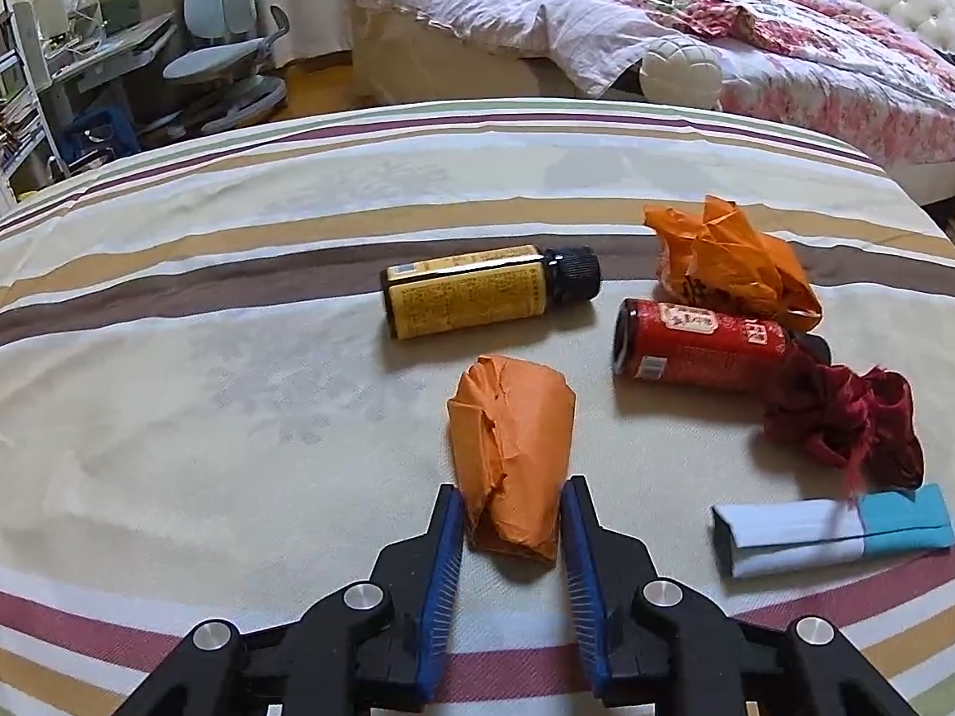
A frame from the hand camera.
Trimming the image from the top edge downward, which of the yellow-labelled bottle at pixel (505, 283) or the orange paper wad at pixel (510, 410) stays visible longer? The orange paper wad
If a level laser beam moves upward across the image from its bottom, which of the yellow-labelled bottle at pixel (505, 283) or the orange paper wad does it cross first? The orange paper wad
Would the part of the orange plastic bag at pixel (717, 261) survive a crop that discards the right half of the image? No
